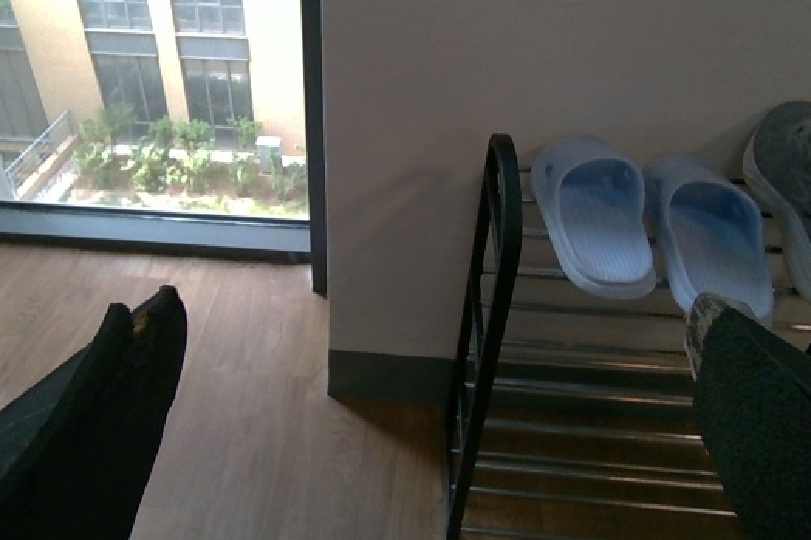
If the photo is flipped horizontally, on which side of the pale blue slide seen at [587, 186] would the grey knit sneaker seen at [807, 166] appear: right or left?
Left.
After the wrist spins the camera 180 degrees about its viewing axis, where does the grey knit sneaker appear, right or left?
Left.
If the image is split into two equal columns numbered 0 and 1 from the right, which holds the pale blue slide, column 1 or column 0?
Column 0.
